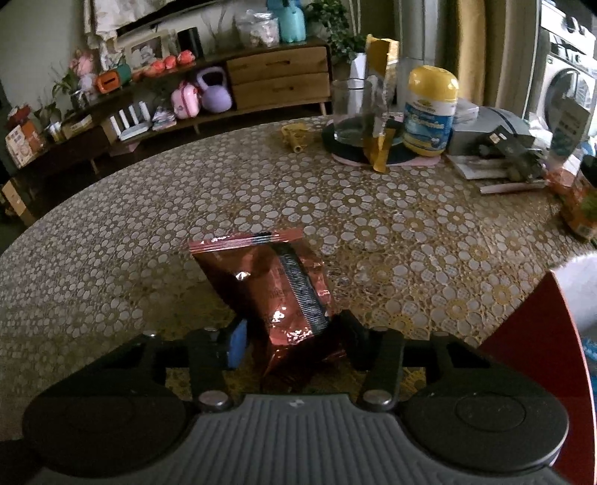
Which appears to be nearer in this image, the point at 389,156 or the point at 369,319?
the point at 369,319

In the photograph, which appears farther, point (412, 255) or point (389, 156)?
point (389, 156)

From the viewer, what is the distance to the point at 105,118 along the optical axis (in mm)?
1287

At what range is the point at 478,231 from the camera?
0.225m

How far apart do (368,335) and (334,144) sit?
0.296 m

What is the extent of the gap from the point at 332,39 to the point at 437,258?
1351 millimetres

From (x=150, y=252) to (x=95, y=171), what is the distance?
5.918ft

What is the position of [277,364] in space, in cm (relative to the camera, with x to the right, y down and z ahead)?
(-0.9, 5.4, 12.4)

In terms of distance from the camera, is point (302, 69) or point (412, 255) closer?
point (412, 255)

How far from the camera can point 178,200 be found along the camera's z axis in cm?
31.0

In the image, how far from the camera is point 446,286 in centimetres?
19.5

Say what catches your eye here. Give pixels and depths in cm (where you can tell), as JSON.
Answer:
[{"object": "orange packet", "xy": [582, 205]}, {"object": "shiny red-brown snack bag", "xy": [276, 287], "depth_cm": 13.4}, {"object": "yellow-lidded jar", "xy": [431, 110], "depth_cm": 25.4}, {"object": "tall gold pouch", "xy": [381, 108], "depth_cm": 25.4}, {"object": "red box", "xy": [541, 354]}, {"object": "glass", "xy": [351, 112]}]

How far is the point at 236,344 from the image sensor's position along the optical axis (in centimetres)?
10.1

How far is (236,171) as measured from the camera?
332mm

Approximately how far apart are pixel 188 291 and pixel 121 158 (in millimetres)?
1798

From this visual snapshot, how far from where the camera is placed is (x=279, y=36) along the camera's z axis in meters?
1.105

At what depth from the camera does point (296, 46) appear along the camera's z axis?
108.1 cm

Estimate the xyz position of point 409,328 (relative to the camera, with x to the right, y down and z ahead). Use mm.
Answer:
(79, 55, 178)
